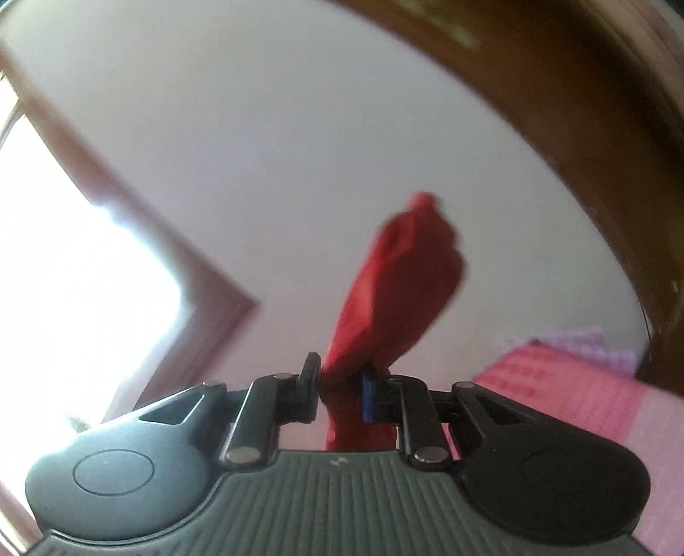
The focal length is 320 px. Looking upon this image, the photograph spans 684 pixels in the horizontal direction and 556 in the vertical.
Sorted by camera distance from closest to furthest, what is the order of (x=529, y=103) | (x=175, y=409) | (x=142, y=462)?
(x=142, y=462) → (x=175, y=409) → (x=529, y=103)

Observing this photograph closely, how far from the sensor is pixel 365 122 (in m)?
0.314

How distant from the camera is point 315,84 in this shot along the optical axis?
308 millimetres

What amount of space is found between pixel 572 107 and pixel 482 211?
218 mm

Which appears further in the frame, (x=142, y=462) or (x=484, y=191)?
(x=484, y=191)

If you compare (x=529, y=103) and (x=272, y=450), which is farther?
(x=529, y=103)

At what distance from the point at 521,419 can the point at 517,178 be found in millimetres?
333

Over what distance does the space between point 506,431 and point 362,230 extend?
0.291m

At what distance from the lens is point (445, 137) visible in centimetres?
31.3

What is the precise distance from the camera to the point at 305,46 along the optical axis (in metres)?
0.299

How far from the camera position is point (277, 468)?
53 mm

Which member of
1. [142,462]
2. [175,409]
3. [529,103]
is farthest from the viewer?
[529,103]

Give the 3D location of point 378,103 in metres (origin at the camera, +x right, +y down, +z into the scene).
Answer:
(0.037, -0.206, 0.310)

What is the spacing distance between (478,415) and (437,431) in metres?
0.013

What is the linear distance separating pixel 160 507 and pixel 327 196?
1.061 feet

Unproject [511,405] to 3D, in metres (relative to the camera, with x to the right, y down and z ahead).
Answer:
(0.045, 0.032, 0.074)

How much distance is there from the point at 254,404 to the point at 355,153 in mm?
302

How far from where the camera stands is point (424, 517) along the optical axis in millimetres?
40

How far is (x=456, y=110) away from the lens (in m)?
0.306

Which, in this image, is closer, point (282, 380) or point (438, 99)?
point (282, 380)

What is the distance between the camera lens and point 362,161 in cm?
32.2

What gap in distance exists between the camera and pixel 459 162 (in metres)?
0.317

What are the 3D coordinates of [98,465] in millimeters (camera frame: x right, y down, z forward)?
(-48, 35, 41)
